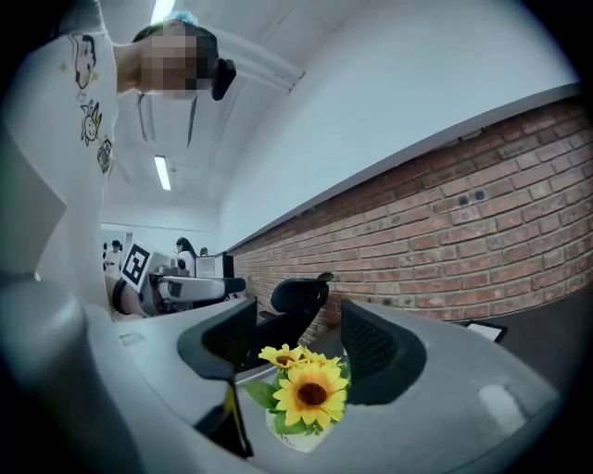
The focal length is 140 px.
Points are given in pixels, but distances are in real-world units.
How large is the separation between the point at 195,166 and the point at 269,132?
6.420 feet

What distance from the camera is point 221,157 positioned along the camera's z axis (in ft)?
7.368

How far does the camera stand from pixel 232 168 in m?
2.546

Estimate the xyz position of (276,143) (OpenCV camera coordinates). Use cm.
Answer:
(-19.4, -84.3, 117.7)

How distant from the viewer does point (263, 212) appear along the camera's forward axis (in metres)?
1.265

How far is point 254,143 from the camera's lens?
1.729m

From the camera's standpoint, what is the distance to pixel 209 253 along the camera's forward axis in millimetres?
3269

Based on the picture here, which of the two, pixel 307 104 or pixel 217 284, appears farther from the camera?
pixel 307 104

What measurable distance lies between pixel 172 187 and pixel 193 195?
56.9 cm

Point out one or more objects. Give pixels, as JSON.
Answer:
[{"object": "flower", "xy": [311, 392]}]

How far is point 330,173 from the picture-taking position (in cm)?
67.3

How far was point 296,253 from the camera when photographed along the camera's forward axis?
1.062 meters

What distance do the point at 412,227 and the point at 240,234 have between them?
6.000 ft

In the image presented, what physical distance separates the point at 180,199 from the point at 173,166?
1.110 metres

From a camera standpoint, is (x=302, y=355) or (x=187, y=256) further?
(x=187, y=256)

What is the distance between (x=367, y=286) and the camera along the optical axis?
0.616 metres

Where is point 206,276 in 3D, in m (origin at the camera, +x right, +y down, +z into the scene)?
(-1.170, 0.557, 1.581)

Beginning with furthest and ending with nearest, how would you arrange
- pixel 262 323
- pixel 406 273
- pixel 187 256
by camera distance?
pixel 187 256, pixel 406 273, pixel 262 323
